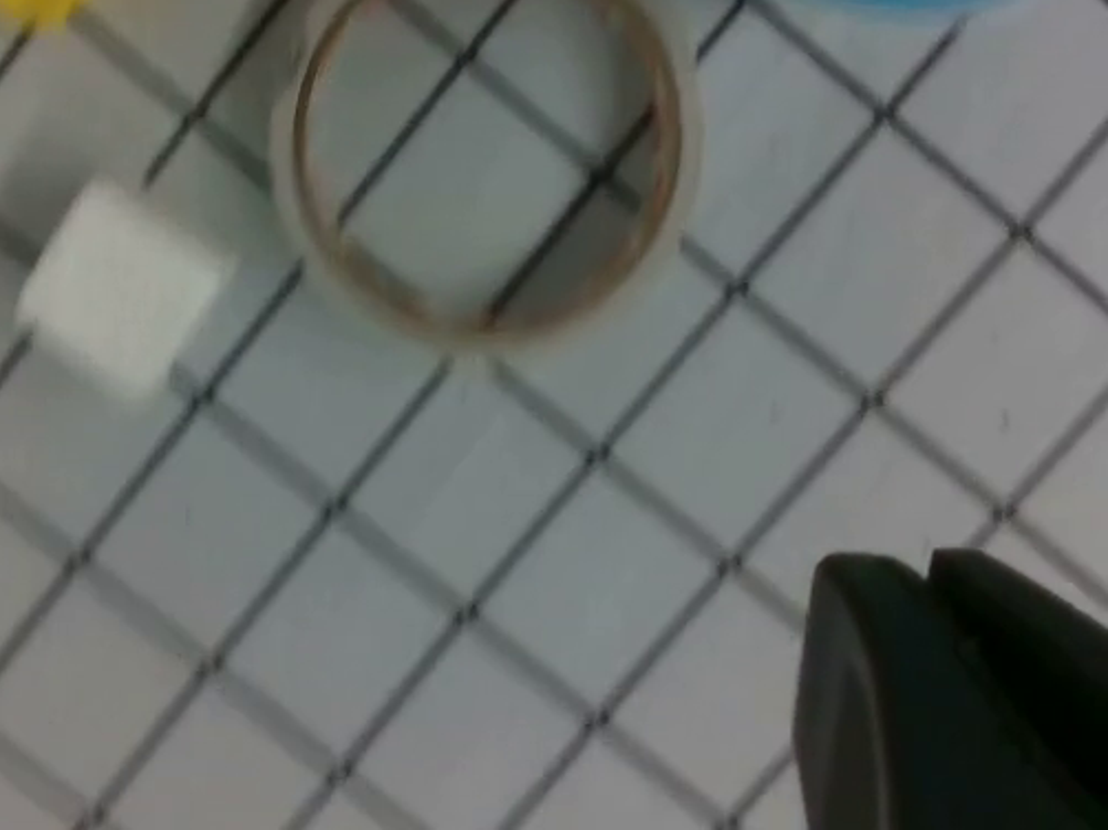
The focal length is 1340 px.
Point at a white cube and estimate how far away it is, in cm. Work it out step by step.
Pixel: (115, 299)
Endpoints: (73, 365), (165, 219)
Size in pixels = sqrt((165 - 73)**2 + (365 - 219)**2) = 173 px
True size ~ 3.8 cm
Depth = focal length * true size / size in pixels = 1340 * 3.8 / 173 = 29.4 cm
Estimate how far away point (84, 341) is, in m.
0.29
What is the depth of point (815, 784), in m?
0.11
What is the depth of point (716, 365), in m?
0.31
